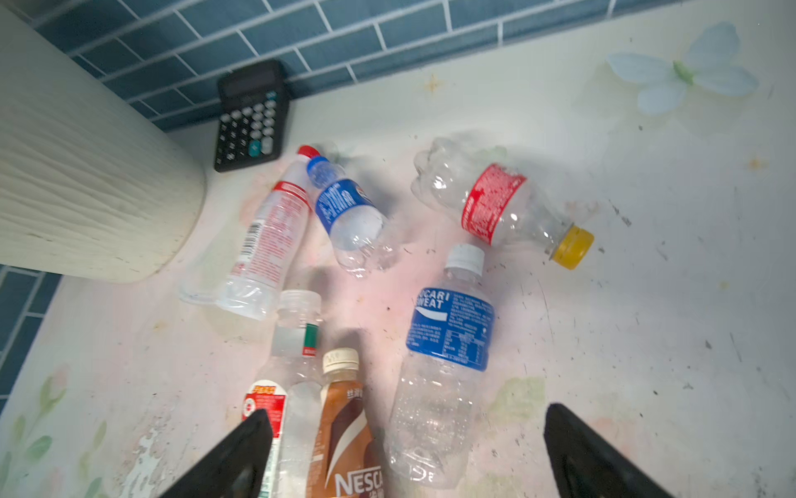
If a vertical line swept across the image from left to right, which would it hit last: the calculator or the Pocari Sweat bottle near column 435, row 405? the Pocari Sweat bottle
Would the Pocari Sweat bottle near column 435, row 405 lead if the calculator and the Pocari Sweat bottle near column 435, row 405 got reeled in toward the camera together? yes
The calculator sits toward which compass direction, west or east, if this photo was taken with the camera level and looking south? east
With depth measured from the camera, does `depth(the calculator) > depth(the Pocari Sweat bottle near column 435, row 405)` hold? yes
